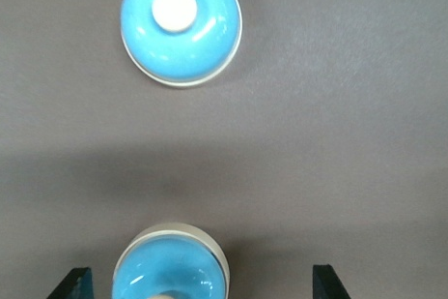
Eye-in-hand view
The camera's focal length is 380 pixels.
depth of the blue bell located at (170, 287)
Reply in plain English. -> The depth is 180 mm.
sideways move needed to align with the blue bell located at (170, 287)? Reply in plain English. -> About 17 mm left.
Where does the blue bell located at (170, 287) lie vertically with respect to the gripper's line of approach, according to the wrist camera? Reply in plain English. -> 15 mm down.
